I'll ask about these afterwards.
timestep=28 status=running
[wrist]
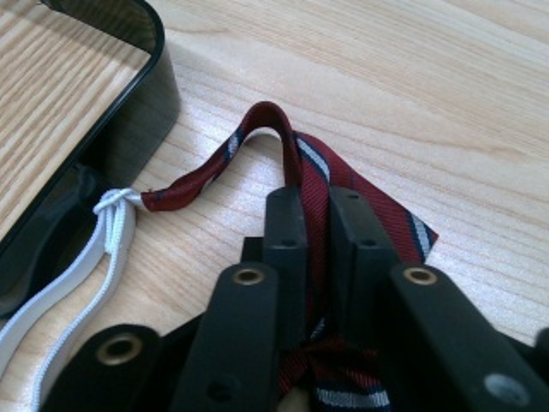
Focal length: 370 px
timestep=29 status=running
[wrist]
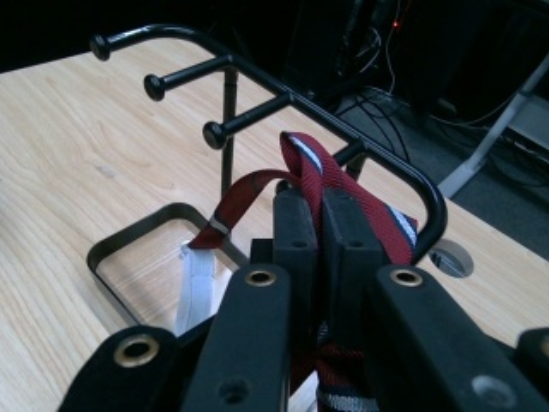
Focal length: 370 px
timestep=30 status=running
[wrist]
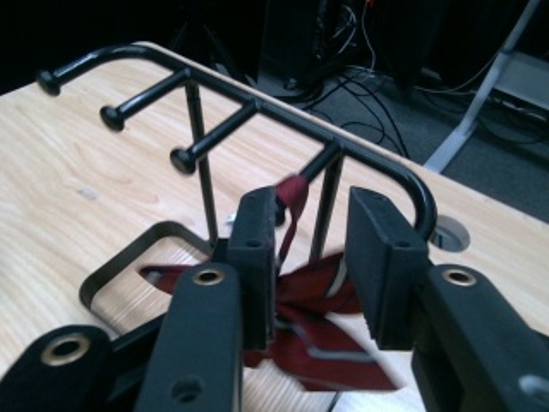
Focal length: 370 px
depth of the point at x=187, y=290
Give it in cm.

about 7cm

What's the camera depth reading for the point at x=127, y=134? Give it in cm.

about 44cm

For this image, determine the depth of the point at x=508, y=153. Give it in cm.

about 153cm

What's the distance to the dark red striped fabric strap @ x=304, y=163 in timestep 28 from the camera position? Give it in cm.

about 10cm

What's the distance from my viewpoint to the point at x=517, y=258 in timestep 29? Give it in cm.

about 40cm

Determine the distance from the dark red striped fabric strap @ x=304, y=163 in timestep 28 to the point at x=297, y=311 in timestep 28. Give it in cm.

about 4cm

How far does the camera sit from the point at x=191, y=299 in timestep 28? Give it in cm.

about 11cm

